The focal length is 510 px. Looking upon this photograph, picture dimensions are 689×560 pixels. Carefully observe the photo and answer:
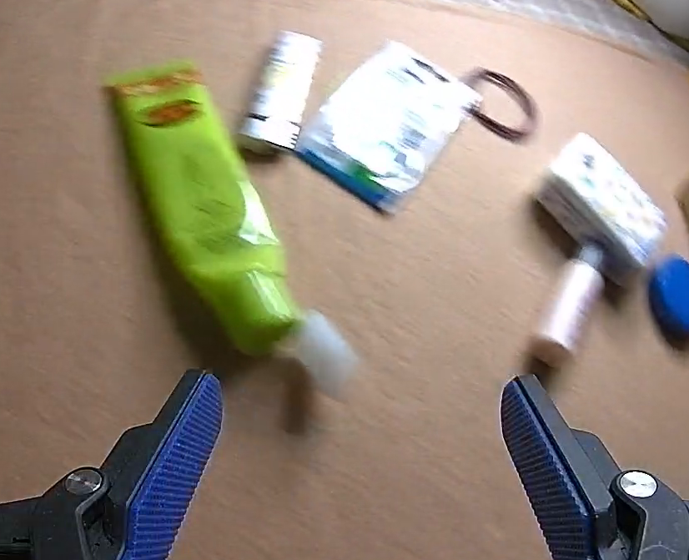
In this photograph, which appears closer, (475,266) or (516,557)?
(516,557)

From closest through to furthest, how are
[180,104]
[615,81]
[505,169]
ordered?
[180,104]
[505,169]
[615,81]

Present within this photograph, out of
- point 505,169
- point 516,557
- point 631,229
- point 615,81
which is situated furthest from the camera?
point 615,81

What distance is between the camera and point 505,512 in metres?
0.20

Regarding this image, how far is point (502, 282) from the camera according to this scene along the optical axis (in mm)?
241

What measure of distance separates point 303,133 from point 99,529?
0.21 m

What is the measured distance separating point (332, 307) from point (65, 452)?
0.402 ft

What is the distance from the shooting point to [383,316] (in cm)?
21.8

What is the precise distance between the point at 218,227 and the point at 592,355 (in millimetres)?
190

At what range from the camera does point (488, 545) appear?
0.19 metres

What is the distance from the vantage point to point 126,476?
79mm

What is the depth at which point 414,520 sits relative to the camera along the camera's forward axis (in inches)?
7.36

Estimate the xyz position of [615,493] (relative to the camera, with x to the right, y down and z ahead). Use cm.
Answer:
(4.4, 3.6, 7.2)

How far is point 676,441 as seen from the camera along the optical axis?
0.761 feet

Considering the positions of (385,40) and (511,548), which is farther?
(385,40)

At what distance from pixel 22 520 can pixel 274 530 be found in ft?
0.39

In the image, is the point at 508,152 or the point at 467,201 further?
the point at 508,152

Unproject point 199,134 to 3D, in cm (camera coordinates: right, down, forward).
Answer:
(-6.5, -6.4, 21.7)

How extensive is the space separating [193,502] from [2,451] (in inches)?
3.00

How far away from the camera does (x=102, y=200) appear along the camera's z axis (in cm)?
20.4

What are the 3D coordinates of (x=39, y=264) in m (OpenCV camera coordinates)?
(-0.126, -0.004, 0.186)

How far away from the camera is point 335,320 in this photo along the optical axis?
213 mm

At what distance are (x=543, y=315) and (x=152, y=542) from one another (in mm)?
212
